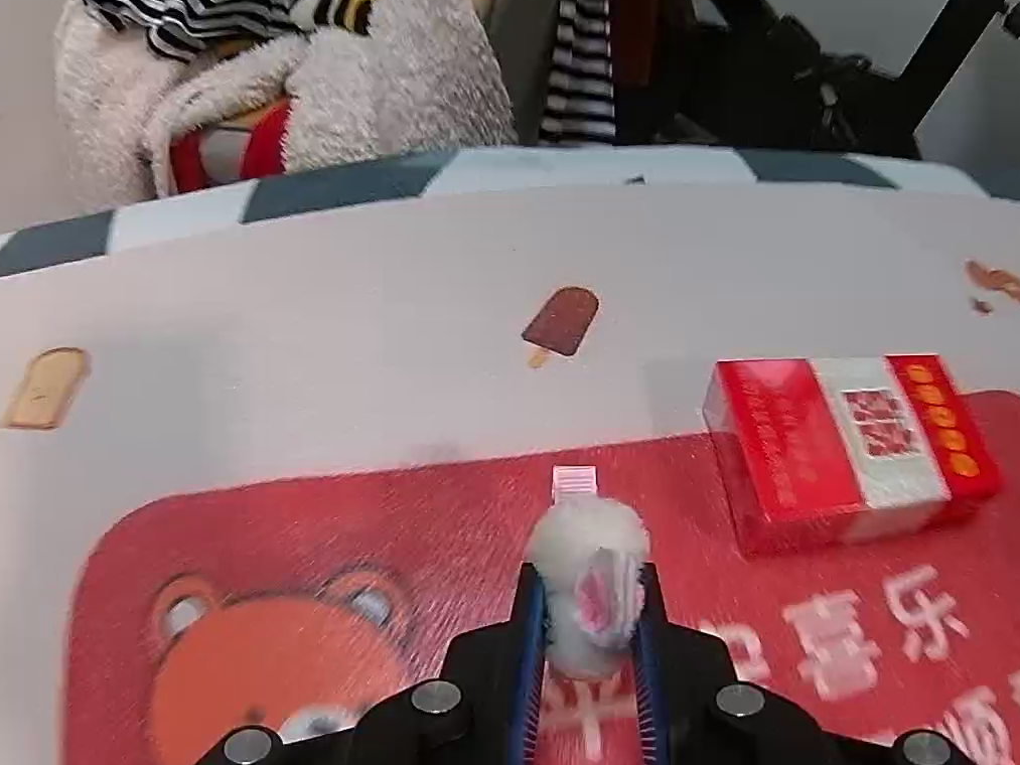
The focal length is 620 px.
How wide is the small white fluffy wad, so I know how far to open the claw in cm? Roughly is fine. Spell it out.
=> Two centimetres
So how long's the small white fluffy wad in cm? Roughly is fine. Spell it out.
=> Three centimetres
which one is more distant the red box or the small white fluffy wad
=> The red box
